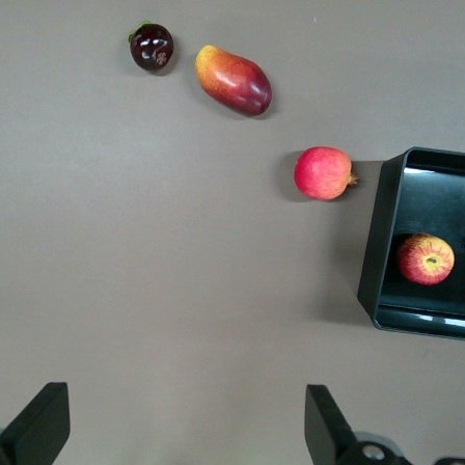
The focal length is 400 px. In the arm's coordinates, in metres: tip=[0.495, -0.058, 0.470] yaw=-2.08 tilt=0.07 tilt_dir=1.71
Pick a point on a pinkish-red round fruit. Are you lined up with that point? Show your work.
Pinkish-red round fruit: pixel (324, 171)
Where the gripper would land: (221, 254)
Offset right in the image ≈ 0.143 m
Offset up in the image ≈ 0.121 m
Image right, in the arm's axes = (cos(yaw), sin(yaw)) = (cos(-2.08), sin(-2.08)) = (-0.487, -0.873)
Image up, in the arm's axes = (-sin(yaw), cos(yaw)) = (0.873, -0.487)
Move = offset right * image right + offset up * image up = 0.143 * (-0.487, -0.873) + 0.121 * (0.873, -0.487) = (0.036, -0.184) m
New position = tip + move = (0.495, -0.058) + (0.036, -0.184) = (0.531, -0.242) m
Length of the move = sqrt(0.036^2 + (-0.184)^2) = 0.187 m
Lined up (within 0.02 m)? 0.187 >= 0.02, so no
